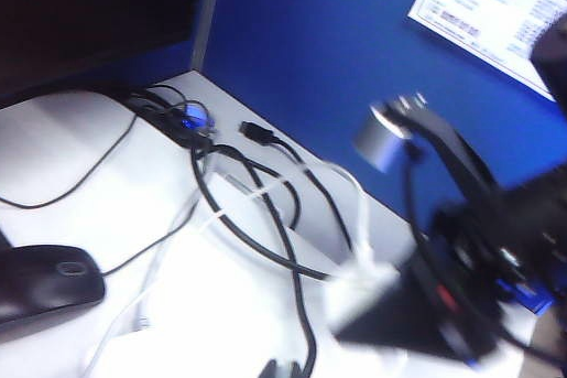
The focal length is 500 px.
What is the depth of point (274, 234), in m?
0.503
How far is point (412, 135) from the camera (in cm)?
26.2
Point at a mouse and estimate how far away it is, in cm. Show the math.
Pixel: (32, 285)
Edge pixels: (20, 247), (40, 318)
Size in the image = sqrt((40 - 20)^2 + (318 - 247)^2) = 74 px
Real size: about 5.5 cm
Distance = focal length * real size / size in the image = 500 * 5.5 / 74 = 37.2 cm
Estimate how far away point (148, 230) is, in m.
0.457
